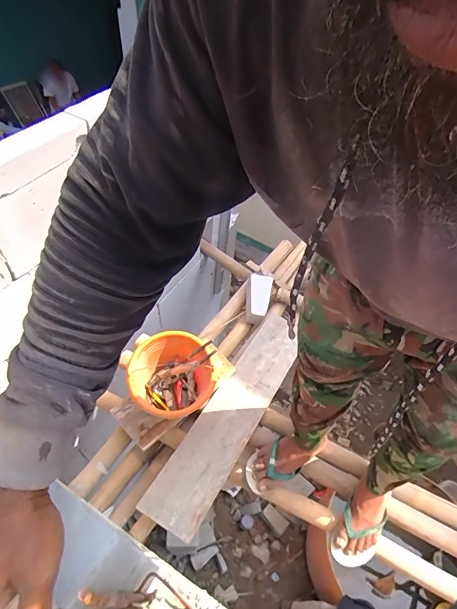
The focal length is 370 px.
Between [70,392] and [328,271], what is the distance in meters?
0.47

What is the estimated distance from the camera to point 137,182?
30.0 centimetres

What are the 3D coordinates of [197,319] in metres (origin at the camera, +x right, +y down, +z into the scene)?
(-0.192, 0.097, 2.349)

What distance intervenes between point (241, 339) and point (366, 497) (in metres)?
0.69

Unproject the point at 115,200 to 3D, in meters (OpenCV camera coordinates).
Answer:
(-0.098, -0.089, 0.322)

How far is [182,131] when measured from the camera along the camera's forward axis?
0.918 ft

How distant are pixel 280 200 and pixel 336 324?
40.1 centimetres

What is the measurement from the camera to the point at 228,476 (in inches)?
43.60

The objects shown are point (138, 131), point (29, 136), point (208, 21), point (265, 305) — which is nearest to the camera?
point (208, 21)

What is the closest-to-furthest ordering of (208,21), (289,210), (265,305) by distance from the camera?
(208,21)
(289,210)
(265,305)

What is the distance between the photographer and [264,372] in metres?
1.34

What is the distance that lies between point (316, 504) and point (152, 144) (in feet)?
3.71

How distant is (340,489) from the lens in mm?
1134

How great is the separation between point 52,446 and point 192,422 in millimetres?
944

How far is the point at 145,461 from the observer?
3.929ft

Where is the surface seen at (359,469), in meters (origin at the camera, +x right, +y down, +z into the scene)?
(0.408, 0.512, 1.162)

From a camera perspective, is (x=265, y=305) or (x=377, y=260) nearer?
(x=377, y=260)

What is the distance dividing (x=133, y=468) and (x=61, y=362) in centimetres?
98.9

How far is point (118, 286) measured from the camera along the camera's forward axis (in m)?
0.35

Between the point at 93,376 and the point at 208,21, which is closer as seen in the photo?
the point at 208,21

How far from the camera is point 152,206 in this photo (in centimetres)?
31.1

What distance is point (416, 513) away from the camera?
3.711 feet

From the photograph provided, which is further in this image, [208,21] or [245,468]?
[245,468]
